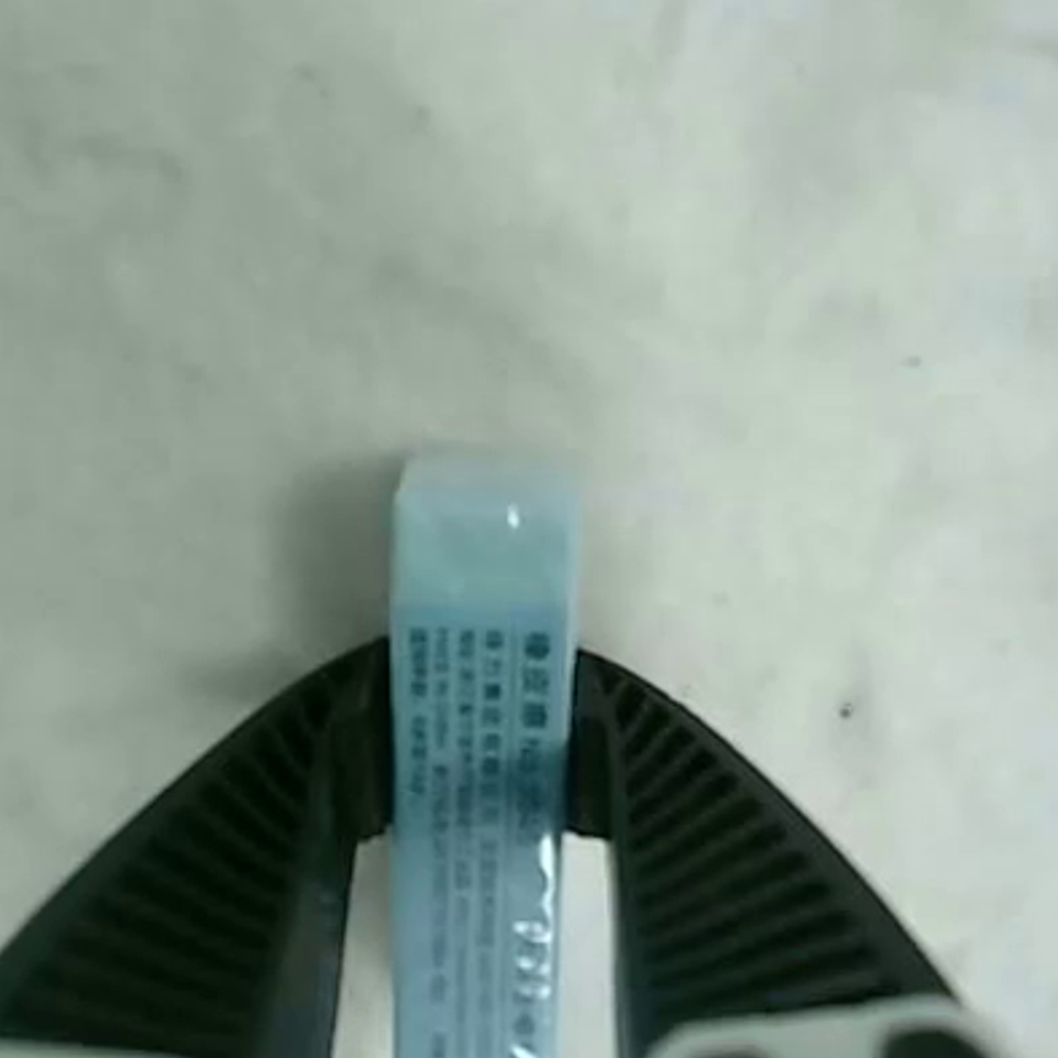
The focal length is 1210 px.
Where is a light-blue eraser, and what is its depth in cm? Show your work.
Position in the image: (487, 527)
Edges: (397, 770), (566, 775)
Size in pixels = √((566 − 397)² + (775 − 770)²) = 169 px
Actual size ≈ 1.8 cm
Distance from the camera = focal length × actual size / size in pixels = 1210 × 1.8 / 169 = 12.9 cm
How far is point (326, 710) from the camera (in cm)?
12.5
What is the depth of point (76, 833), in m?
0.151
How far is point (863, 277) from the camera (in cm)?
13.7
